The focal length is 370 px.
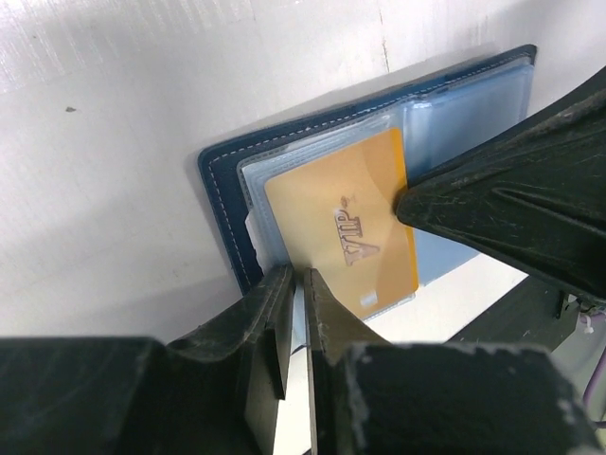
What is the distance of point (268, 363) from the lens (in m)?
0.094

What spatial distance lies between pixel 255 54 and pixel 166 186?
0.051 m

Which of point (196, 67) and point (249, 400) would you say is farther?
point (196, 67)

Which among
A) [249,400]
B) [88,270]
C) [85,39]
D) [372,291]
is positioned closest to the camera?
[249,400]

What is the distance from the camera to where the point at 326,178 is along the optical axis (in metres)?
0.139

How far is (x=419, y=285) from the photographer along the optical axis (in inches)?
7.60

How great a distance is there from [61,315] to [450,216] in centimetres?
13.9

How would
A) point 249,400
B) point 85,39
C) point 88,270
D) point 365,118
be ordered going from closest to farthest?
point 249,400, point 85,39, point 88,270, point 365,118

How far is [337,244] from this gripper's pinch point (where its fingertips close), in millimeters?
20

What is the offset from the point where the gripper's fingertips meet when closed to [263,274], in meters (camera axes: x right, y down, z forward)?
(-0.013, 0.001, -0.003)

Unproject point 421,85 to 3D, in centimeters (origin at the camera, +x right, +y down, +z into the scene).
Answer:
(4.7, -6.0, 15.2)

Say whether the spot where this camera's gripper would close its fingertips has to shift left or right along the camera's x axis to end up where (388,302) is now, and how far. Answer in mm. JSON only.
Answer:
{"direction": "right", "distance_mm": 44}

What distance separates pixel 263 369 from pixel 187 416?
4.1 cm

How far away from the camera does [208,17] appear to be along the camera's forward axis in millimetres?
107

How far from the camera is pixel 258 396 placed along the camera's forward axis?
3.00 inches

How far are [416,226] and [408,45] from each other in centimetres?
7.1

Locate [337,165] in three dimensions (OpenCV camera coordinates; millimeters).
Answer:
(11, -24, 138)

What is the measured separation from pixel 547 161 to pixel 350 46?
77 millimetres

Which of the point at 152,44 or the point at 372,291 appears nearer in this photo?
the point at 152,44

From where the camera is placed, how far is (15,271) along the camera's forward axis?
10.6cm

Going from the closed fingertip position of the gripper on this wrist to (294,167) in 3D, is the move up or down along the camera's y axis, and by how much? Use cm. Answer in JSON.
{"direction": "up", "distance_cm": 3.9}

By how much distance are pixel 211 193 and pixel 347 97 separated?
63 mm

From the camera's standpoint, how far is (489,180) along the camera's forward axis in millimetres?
129

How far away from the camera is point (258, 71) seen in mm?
120

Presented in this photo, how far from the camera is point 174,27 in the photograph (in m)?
0.103

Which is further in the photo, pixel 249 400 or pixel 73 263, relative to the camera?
pixel 73 263

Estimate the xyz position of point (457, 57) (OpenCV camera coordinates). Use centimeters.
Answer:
(6.6, -7.6, 16.1)
